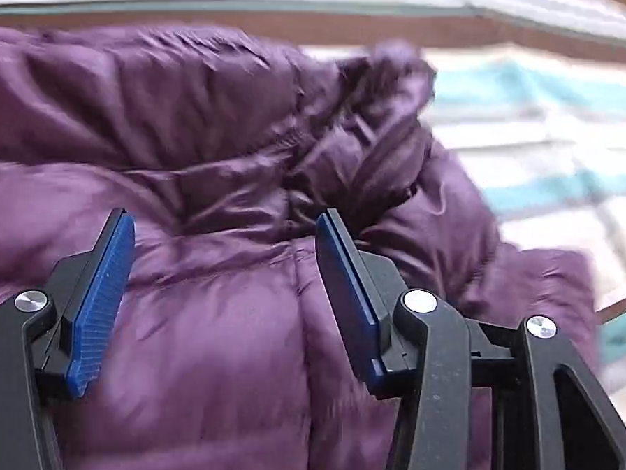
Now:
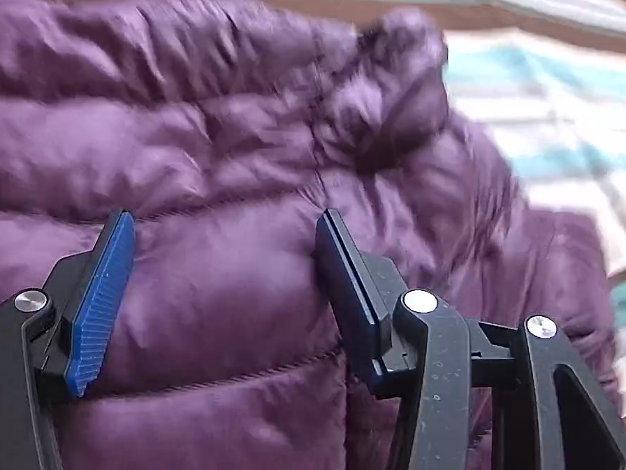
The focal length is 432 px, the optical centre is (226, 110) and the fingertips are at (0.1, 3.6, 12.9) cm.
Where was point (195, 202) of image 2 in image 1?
[169, 278]
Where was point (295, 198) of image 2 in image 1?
[268, 269]
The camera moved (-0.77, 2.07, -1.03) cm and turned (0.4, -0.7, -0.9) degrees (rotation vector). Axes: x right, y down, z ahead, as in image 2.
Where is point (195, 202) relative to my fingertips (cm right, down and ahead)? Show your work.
In image 1: (169, 278)
Lens distortion: too large to triangulate
Depth ≈ 13.7 cm
Right of the camera = (x − centre x) × depth ÷ focal length = (195 − 226) × 13.7 ÷ 432 = -1.0 cm
Down from the camera = (y − centre y) × depth ÷ focal length = (202 − 110) × 13.7 ÷ 432 = 2.9 cm
Offset = (right, down, depth) − fingertips = (-1.0, 2.9, 13.7) − (0.1, 3.6, 12.9) = (-1.1, -0.7, 0.8) cm
Between the fingers? maybe
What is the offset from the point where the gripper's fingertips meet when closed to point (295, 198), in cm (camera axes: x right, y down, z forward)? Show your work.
In image 1: (268, 269)
Lens distortion: too large to triangulate
Depth ≈ 13.6 cm
Right of the camera = (x − centre x) × depth ÷ focal length = (295 − 226) × 13.6 ÷ 432 = 2.2 cm
Down from the camera = (y − centre y) × depth ÷ focal length = (198 − 110) × 13.6 ÷ 432 = 2.8 cm
Offset = (right, down, depth) − fingertips = (2.2, 2.8, 13.6) − (0.1, 3.6, 12.9) = (2.1, -0.8, 0.7) cm
Between the fingers? maybe
